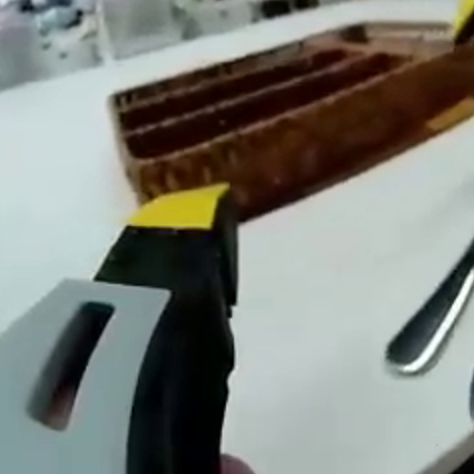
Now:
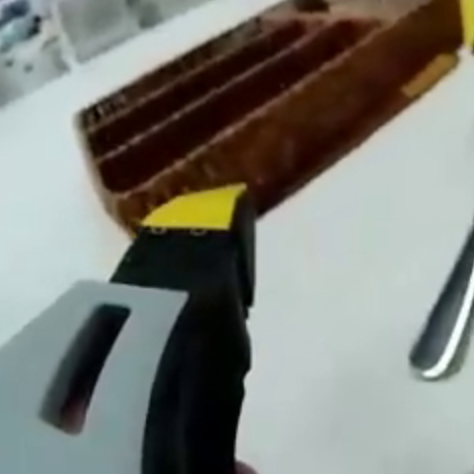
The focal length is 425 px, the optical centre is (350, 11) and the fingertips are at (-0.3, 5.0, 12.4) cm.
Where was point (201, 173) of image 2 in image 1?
[225, 158]
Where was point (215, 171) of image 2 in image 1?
[237, 159]
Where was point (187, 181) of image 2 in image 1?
[210, 161]
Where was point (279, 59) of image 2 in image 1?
[315, 76]
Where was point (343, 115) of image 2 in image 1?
[366, 136]
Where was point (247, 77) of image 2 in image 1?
[282, 87]
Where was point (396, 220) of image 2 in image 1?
[398, 234]
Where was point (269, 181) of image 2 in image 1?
[285, 182]
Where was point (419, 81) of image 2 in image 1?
[443, 117]
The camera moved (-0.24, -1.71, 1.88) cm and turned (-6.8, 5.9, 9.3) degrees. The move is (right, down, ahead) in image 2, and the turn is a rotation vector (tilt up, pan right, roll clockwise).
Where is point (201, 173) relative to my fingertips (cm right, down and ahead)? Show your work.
Same point in image 1: (225, 158)
Lens distortion: significant, but it mostly cancels in the depth
Without the rotation = (225, 158) rotated by (6.8, -5.9, -9.3) degrees = (203, 129)
Parallax in y = 129 − 173 = -44 px
Pixels from centre = 129 − 11 = 118 px
Depth = (focal length × move down − pixels from centre × move ahead) / parallax = (425 × (-1.71) − 118 × 1.88) / (-44) = (-726.75 − 221.84) / (-44) = -948.59 / (-44) = 21.6 cm
Right of the camera ≈ -8.5 cm
Down from the camera ≈ 9.1 cm
From the fingertips = (right, down, depth) − fingertips = (-8.5, 9.1, 21.6) − (-0.3, 5.0, 12.4) = (-8.2, 4.1, 9.2) cm
If I closed now, would that point be between the fingertips? no
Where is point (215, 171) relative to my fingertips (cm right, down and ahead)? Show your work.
Same point in image 1: (237, 159)
Lens distortion: significant, but it mostly cancels in the depth
Without the rotation = (237, 159) rotated by (6.8, -5.9, -9.3) degrees = (215, 128)
Parallax in y = 128 − 171 = -43 px
Pixels from centre = 128 − 11 = 117 px
Depth = (focal length × move down − pixels from centre × move ahead) / parallax = (425 × (-1.71) − 117 × 1.88) / (-43) = (-726.75 − 219.96) / (-43) = -946.71 / (-43) = 22.0 cm
Right of the camera ≈ -7.7 cm
Down from the camera ≈ 9.1 cm
From the fingertips = (right, down, depth) − fingertips = (-7.7, 9.1, 22.0) − (-0.3, 5.0, 12.4) = (-7.4, 4.1, 9.6) cm
If I closed now, would that point be between the fingertips? no
